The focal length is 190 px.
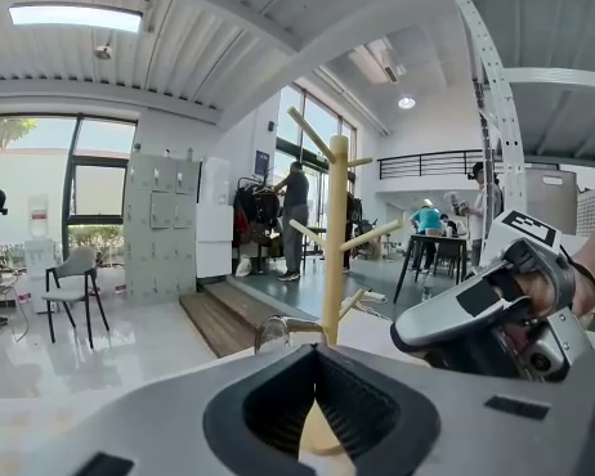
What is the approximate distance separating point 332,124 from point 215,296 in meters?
5.727

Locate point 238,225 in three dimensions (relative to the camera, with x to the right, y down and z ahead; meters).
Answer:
(-0.917, -0.196, 3.005)

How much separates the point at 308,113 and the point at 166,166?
158.69 inches

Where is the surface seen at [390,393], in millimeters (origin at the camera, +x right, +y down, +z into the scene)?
(36, 60, 57)

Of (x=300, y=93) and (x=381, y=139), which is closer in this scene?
(x=300, y=93)

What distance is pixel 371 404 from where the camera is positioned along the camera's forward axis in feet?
0.199

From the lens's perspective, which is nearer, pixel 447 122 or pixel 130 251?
pixel 130 251

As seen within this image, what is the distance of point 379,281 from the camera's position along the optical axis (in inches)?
109.13

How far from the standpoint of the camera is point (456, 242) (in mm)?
1521

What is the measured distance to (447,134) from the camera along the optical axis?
4.744 meters

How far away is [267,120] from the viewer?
3.608 metres

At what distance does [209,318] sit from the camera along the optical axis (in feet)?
5.748

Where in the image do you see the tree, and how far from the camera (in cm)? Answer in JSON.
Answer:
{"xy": [336, 229], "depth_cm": 20.2}

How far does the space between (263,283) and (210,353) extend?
3.850 feet

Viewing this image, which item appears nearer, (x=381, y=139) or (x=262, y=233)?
(x=262, y=233)

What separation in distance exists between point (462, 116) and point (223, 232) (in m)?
7.193

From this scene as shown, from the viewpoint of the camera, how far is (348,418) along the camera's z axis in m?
0.066

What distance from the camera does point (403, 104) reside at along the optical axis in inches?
199.39
